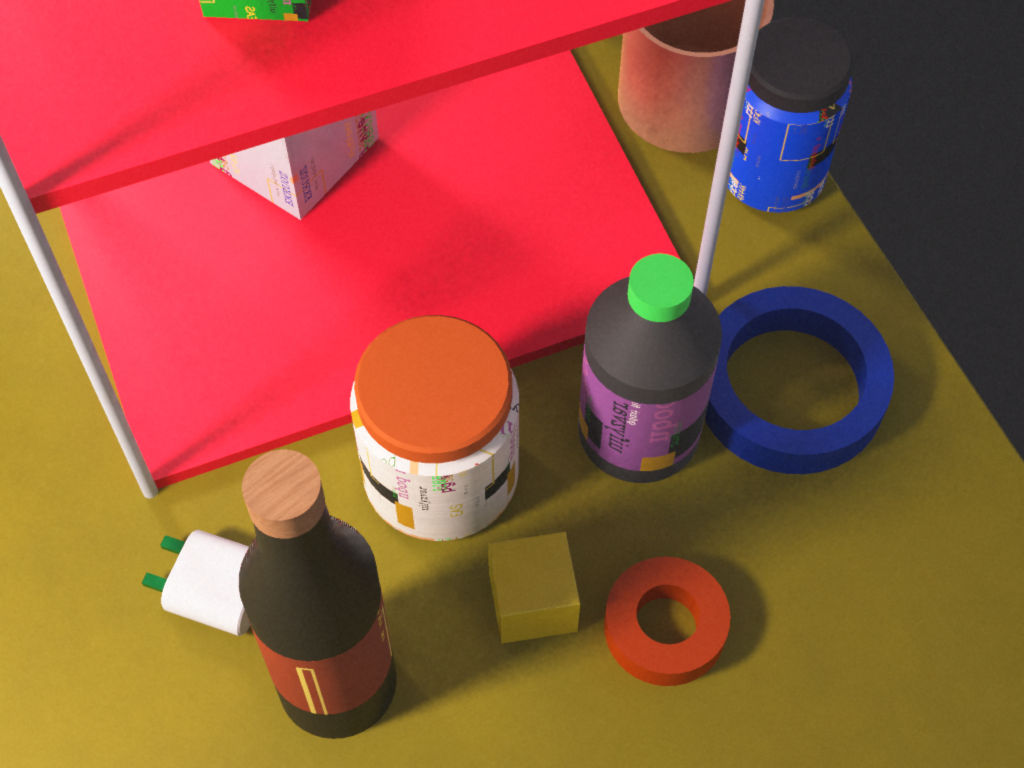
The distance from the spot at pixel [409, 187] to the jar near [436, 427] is 22.9 cm.
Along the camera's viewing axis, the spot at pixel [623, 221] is 94.9 cm out.
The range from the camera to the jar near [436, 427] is 77.8 cm.
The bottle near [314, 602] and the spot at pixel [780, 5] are 175.4 cm apart.
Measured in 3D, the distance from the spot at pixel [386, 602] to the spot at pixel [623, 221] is 26.6 cm.
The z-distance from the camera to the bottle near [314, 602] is 67.5 cm.
